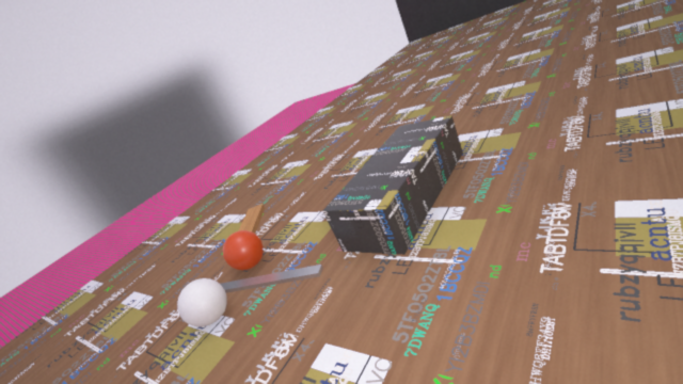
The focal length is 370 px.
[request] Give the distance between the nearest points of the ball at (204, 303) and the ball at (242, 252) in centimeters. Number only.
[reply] 4.3
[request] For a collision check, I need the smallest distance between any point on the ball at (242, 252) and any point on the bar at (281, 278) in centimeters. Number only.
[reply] 1.5
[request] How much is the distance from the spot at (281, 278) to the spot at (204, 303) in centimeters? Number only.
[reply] 9.4
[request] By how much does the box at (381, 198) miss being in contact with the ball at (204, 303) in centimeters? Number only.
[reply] 15.3
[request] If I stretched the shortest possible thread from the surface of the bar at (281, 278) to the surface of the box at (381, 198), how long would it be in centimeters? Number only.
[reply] 3.3
